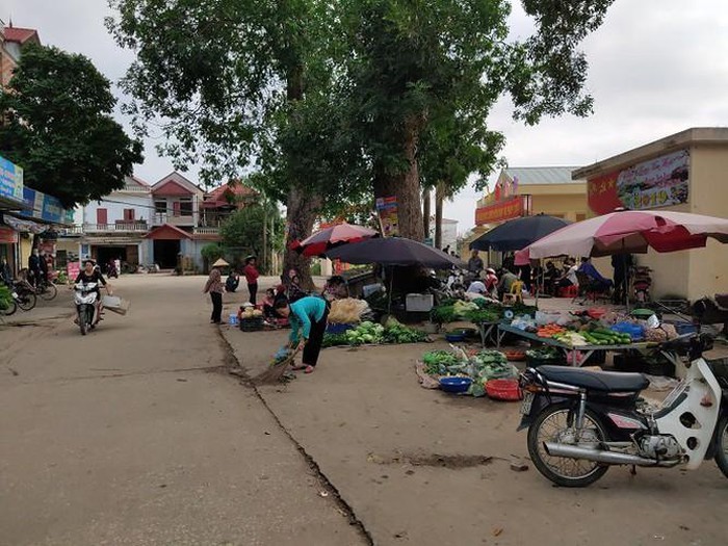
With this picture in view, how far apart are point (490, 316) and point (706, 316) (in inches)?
130

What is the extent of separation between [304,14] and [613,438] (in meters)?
17.6

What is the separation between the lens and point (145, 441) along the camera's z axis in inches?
217

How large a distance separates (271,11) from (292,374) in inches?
563

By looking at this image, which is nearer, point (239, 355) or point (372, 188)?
point (239, 355)

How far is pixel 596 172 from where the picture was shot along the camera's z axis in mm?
18938

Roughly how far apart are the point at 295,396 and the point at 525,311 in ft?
16.8

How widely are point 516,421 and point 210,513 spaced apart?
3416 mm

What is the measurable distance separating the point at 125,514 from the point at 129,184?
60994 mm

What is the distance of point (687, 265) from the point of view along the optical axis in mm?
14469

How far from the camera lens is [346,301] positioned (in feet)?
41.8

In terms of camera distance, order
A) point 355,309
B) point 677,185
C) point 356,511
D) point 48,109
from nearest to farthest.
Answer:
point 356,511, point 355,309, point 677,185, point 48,109

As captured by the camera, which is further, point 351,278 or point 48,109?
point 48,109

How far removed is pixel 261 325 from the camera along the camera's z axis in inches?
537

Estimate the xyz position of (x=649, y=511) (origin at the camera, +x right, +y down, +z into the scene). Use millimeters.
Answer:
(1902, 1586, 3984)

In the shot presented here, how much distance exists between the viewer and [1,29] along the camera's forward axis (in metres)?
26.8

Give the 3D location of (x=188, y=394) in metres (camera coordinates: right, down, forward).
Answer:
(-2.20, 1.52, 7.49)

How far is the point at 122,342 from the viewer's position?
11.9 meters

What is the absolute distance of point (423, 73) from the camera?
1300cm

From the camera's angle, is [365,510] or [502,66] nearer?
[365,510]

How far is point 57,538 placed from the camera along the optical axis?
3635 millimetres

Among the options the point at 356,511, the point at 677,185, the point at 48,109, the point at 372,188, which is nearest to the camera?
the point at 356,511

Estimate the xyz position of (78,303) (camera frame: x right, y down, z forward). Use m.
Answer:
(-6.24, 0.66, 13.08)
